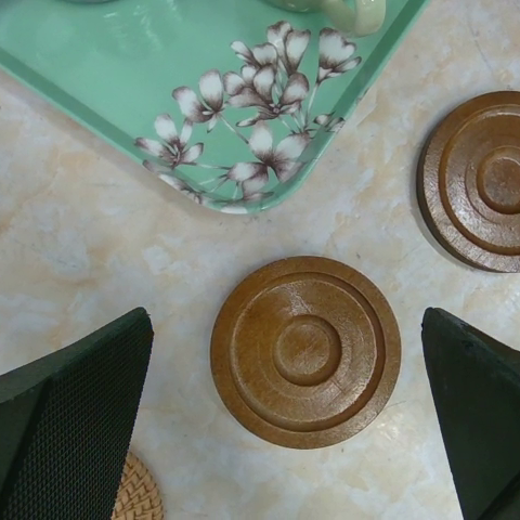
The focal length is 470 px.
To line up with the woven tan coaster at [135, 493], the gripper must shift left.
